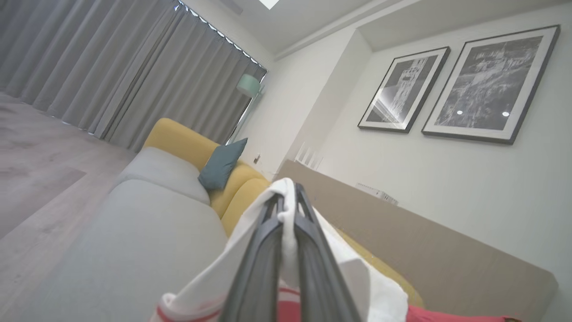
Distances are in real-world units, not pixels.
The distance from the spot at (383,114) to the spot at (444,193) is 71cm.
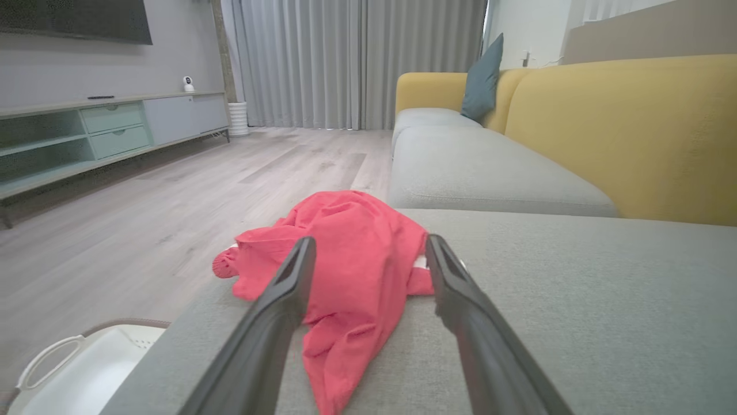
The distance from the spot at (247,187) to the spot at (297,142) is 133cm.
